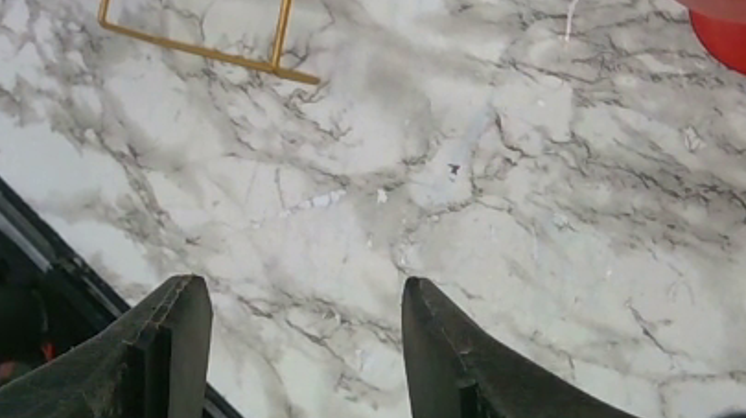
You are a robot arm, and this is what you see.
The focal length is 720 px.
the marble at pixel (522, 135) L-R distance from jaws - 10.3 centimetres right
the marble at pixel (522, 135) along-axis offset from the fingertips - 17.6 centimetres
